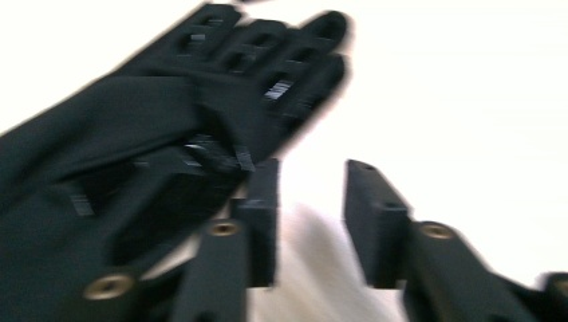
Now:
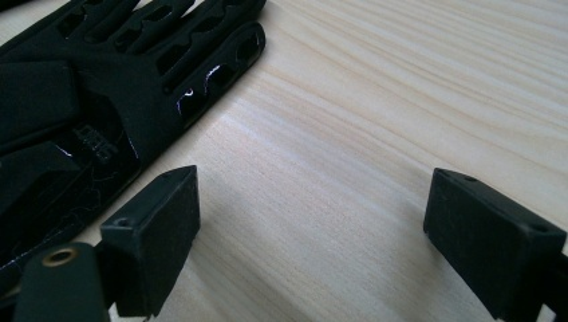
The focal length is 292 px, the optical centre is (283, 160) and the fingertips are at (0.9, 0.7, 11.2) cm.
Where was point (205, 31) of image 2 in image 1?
[299, 61]
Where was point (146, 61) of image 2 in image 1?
[250, 82]
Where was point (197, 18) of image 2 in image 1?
[292, 47]
